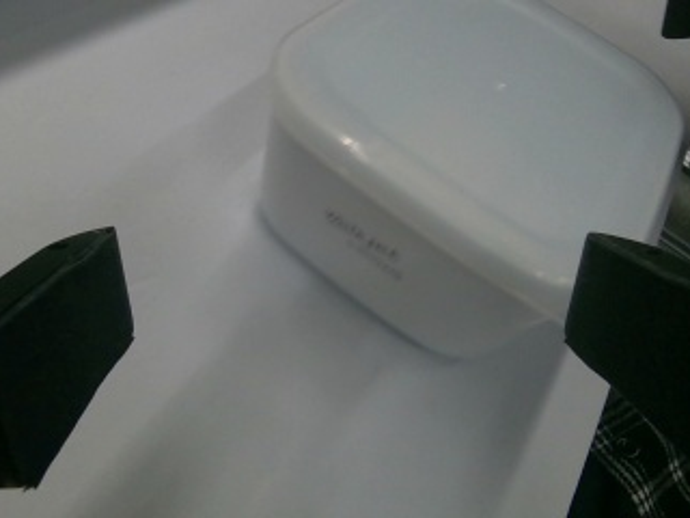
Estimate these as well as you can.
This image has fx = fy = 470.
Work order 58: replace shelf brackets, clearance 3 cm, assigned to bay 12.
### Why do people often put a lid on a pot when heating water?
A lid traps heat so the water boils faster.

### The lidded white container at (464, 162) to point (188, 266), how far? (Unit: metres) Just the number.
0.096

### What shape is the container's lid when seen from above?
Square with rounded corners

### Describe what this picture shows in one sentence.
A white container with a lid sits on a pale surface between two dark gripper fingers, with some dark patterned fabric at the lower right.

### Camera-to-lidded white container at (464, 162) range? (Unit: metres) Just the number.
0.122

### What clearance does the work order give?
3 cm

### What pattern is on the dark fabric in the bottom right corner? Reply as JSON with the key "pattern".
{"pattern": "plaid"}

